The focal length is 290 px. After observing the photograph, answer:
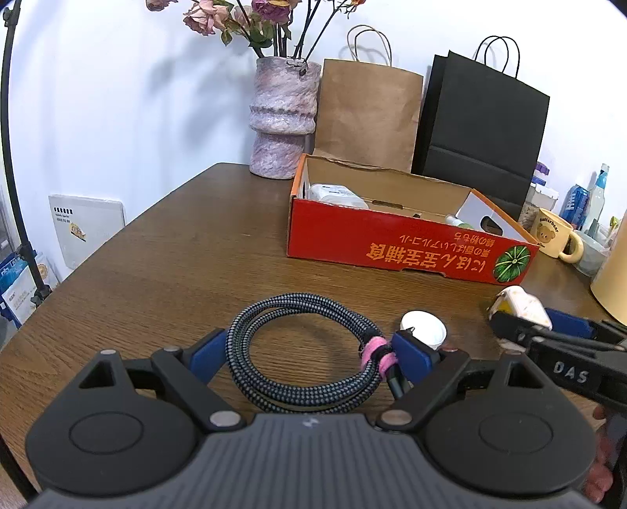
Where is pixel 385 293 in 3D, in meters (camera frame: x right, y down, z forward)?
(0.075, 0.033, 0.293)

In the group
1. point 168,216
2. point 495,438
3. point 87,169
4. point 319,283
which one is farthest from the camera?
point 87,169

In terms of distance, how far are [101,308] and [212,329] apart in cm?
11.0

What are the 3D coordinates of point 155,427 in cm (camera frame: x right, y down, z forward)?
(-3.4, 3.7, 5.0)

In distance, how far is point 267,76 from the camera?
44.6 centimetres

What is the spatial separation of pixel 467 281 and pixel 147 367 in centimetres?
35.8

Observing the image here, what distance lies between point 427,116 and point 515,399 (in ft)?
1.895

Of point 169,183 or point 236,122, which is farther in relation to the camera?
point 169,183

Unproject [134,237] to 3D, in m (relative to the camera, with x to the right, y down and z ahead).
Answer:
(-0.222, -0.030, 0.317)

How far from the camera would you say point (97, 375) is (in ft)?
0.232

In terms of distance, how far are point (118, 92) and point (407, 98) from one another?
73.8 cm

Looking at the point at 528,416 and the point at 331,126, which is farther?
the point at 331,126

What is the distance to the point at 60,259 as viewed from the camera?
2.968 ft

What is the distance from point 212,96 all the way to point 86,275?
52.6 centimetres

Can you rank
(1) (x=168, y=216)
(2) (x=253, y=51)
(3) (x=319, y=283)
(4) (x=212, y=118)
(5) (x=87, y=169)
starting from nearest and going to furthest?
(3) (x=319, y=283) < (1) (x=168, y=216) < (2) (x=253, y=51) < (4) (x=212, y=118) < (5) (x=87, y=169)

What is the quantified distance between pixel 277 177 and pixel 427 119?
326 millimetres

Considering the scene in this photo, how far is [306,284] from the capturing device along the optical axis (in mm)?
288

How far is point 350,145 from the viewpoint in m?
0.554

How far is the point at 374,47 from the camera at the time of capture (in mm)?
492

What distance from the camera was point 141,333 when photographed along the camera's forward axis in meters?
0.200

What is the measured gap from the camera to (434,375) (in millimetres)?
79

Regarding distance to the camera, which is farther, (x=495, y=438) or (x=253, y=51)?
(x=253, y=51)

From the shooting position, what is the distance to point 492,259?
0.314 m
